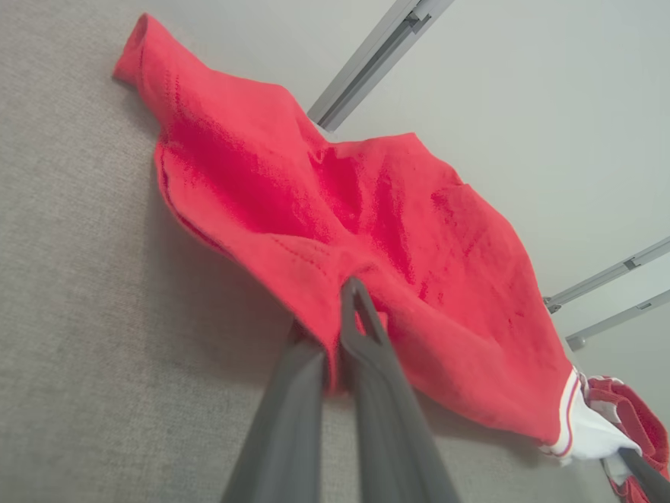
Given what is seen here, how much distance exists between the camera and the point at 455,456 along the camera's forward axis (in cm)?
23.7

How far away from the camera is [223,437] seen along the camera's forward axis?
0.152 metres

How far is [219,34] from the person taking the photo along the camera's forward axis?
0.586 meters

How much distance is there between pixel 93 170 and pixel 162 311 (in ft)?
0.243

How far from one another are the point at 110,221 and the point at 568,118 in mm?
863

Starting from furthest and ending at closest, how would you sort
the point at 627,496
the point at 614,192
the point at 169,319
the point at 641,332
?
the point at 641,332, the point at 614,192, the point at 627,496, the point at 169,319

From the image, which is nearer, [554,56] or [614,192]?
[554,56]

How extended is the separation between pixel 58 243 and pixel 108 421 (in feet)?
0.229

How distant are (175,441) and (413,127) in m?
0.722

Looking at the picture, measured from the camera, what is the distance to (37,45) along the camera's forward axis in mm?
191

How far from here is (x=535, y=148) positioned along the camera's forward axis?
2.635 feet

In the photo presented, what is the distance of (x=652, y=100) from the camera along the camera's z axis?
72.5 cm

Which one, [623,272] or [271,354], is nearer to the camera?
[271,354]

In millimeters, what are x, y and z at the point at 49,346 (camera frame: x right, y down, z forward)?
(-97, 32, 129)

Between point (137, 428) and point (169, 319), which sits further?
point (169, 319)

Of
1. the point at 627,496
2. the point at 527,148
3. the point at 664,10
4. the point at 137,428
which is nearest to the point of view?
the point at 137,428

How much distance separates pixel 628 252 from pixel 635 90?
1.879 ft

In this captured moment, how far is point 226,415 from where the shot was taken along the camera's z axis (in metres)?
0.157

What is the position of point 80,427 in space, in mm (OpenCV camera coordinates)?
(-83, 57, 124)

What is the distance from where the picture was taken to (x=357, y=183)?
0.283 m

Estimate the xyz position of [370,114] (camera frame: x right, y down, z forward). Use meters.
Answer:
(0.070, -0.268, 0.730)

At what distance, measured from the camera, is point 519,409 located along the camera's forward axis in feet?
0.790

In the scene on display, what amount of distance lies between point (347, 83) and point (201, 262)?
22.92 inches
